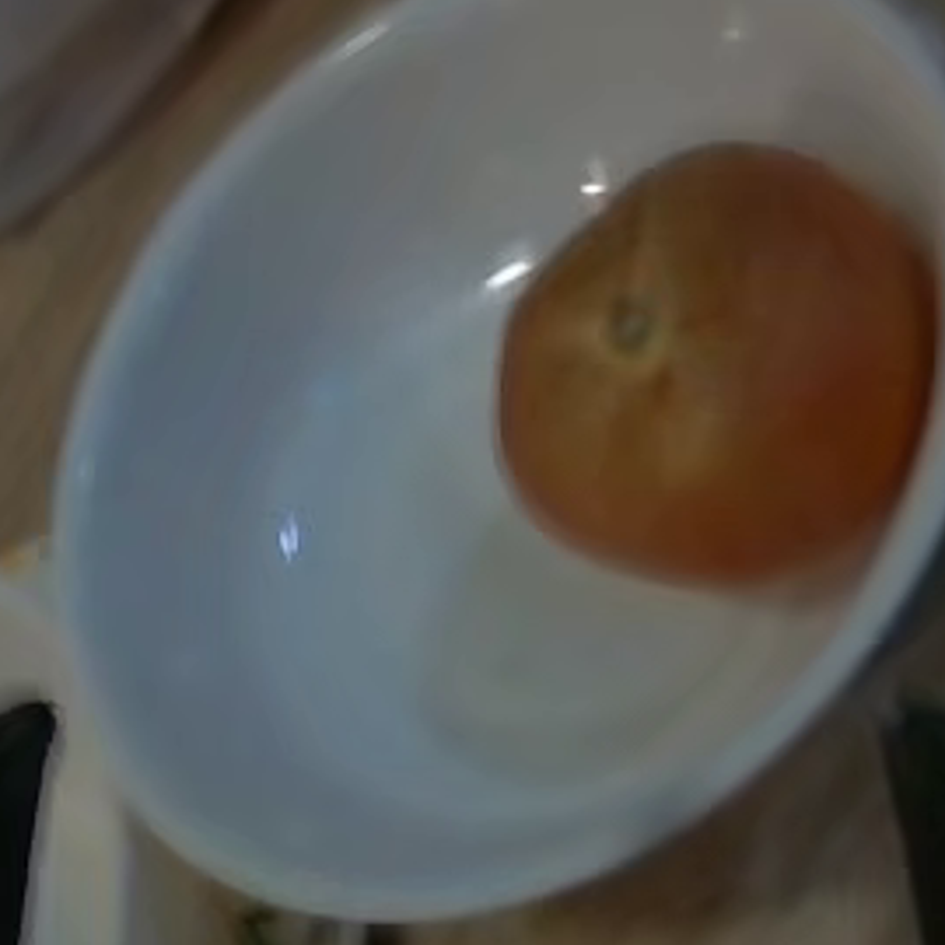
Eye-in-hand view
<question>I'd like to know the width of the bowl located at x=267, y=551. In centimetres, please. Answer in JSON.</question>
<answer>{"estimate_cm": 15.0}</answer>
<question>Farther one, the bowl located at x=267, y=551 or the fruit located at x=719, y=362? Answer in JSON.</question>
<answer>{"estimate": "bowl"}</answer>
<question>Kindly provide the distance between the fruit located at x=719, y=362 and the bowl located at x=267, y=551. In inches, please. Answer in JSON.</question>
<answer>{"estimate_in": 4.0}</answer>
